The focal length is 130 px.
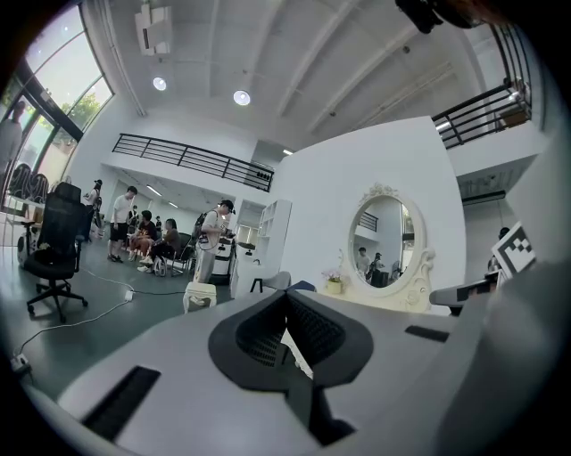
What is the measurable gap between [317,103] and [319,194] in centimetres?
422.4

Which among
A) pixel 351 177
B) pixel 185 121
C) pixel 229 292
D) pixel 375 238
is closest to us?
pixel 375 238

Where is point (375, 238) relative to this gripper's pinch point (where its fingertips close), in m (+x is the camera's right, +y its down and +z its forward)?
(0.599, 0.026, 0.683)

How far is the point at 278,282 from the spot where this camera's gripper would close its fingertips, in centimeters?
177.6

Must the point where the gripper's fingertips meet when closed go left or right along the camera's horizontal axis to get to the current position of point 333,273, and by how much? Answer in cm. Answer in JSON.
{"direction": "right", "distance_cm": 31.3}

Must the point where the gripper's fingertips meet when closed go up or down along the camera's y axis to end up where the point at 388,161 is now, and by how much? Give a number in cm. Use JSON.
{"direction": "up", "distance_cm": 51.8}

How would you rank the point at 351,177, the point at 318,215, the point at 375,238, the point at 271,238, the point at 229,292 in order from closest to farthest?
the point at 375,238, the point at 351,177, the point at 318,215, the point at 271,238, the point at 229,292

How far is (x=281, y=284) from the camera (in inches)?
66.32

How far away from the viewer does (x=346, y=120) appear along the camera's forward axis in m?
3.715

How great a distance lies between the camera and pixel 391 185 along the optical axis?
731mm

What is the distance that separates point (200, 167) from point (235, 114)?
2316mm

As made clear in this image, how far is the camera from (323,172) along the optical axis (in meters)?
1.563

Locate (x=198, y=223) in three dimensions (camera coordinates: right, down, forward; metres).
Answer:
(-1.383, -0.038, 1.984)

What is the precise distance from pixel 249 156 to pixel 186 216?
133.06 inches

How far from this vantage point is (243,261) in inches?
89.28

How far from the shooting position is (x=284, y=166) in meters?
3.438

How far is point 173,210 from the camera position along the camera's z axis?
4.447 m

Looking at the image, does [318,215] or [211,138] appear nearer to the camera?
[318,215]

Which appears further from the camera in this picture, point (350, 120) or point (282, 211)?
point (350, 120)

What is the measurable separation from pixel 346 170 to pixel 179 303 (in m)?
2.679

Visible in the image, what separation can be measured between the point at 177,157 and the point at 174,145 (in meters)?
0.477

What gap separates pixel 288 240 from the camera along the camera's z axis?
2018 millimetres

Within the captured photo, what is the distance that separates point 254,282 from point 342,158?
73.81 inches

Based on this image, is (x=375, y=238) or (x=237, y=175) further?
(x=237, y=175)

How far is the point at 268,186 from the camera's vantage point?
4376 millimetres

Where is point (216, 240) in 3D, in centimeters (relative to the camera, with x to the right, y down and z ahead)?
(-105.9, 21.7, 199.2)

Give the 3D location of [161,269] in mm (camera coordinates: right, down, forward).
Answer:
(-2506, 886, 2125)
